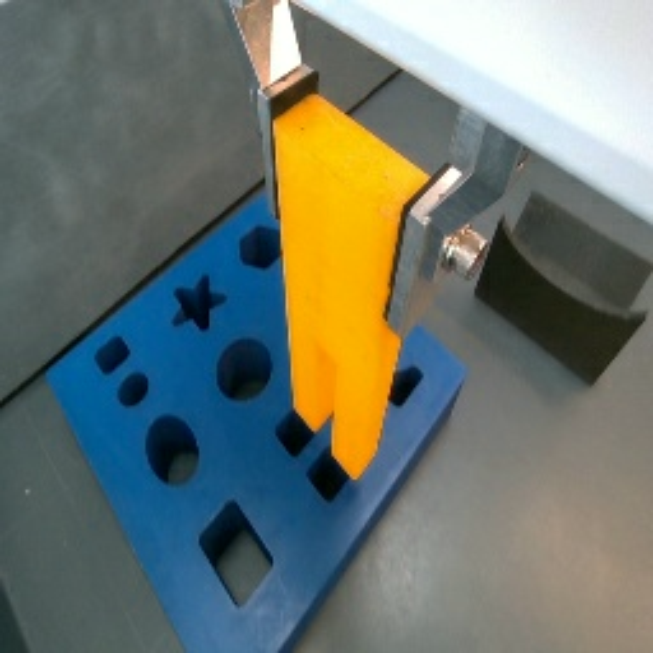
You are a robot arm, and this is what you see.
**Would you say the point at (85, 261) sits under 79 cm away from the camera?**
yep

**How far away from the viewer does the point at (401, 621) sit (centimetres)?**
Depth: 26.5 cm.

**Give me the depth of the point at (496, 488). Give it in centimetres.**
30.4 cm or so.

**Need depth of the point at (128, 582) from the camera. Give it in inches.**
Depth: 10.9 in.

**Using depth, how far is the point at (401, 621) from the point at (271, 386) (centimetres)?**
Roughly 14.8 cm.

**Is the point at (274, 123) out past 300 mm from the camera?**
nope

